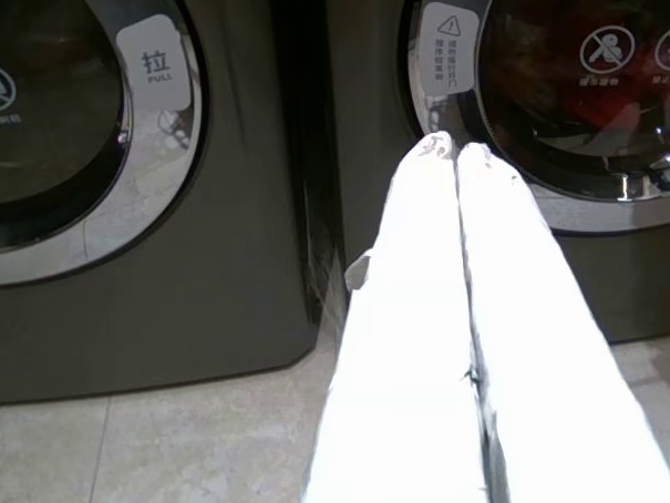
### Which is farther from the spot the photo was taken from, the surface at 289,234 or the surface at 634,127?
The surface at 289,234.

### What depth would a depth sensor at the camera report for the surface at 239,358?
~107.6 centimeters.

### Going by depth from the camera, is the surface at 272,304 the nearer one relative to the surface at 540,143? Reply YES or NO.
NO.

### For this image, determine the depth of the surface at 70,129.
~72.4 centimeters.

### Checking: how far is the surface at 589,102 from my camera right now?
~74.3 centimeters.

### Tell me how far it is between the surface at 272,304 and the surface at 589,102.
~48.7 centimeters.

